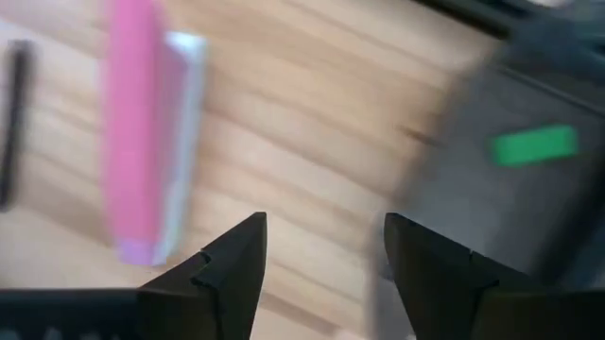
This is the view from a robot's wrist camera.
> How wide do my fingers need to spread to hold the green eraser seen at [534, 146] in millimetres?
about 24 millimeters
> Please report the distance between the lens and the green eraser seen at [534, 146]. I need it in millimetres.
about 207 millimeters
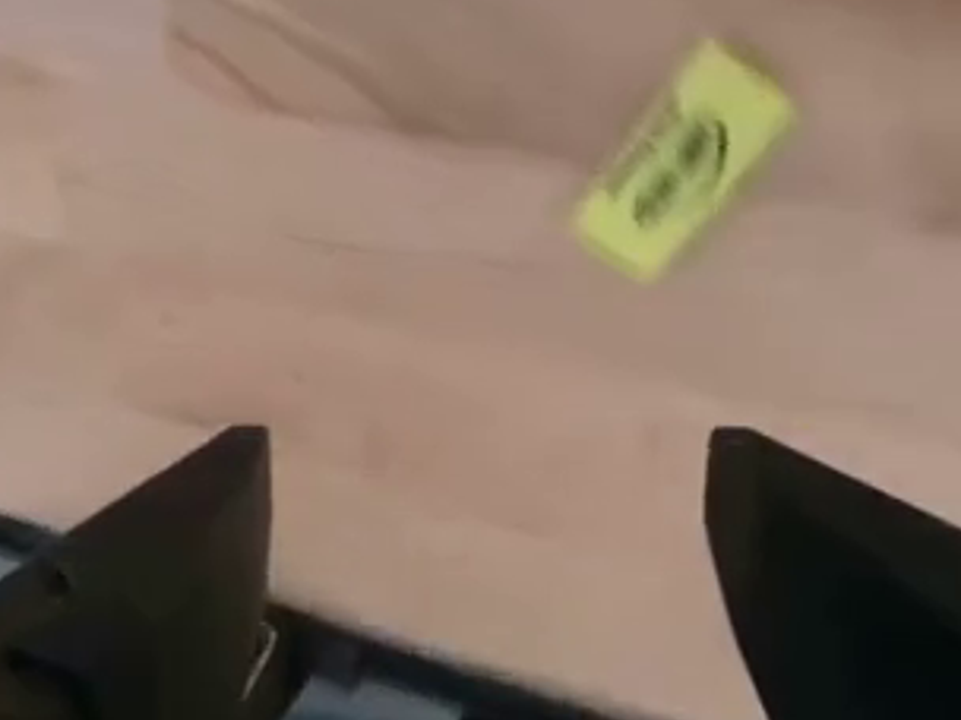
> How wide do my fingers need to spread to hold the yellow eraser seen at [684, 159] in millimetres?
about 22 millimeters
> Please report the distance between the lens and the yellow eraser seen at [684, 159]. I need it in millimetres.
about 194 millimeters
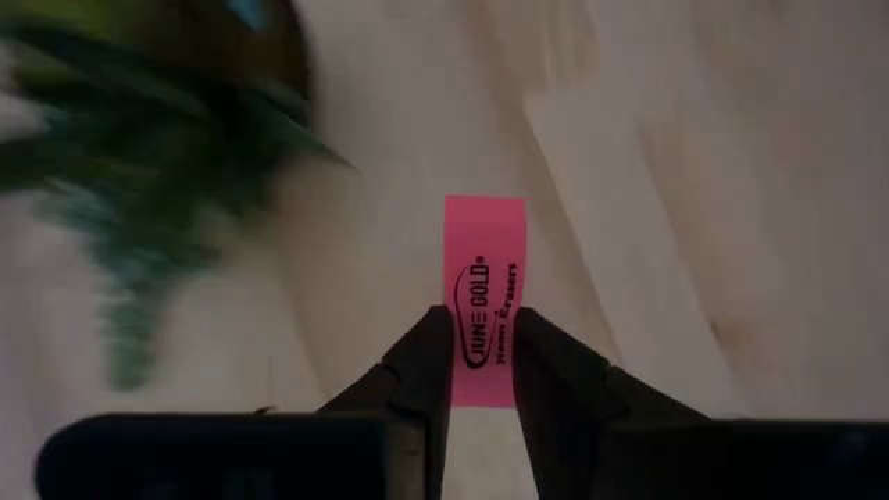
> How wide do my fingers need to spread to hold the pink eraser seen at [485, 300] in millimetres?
about 17 millimeters
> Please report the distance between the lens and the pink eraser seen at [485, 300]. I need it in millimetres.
about 105 millimeters
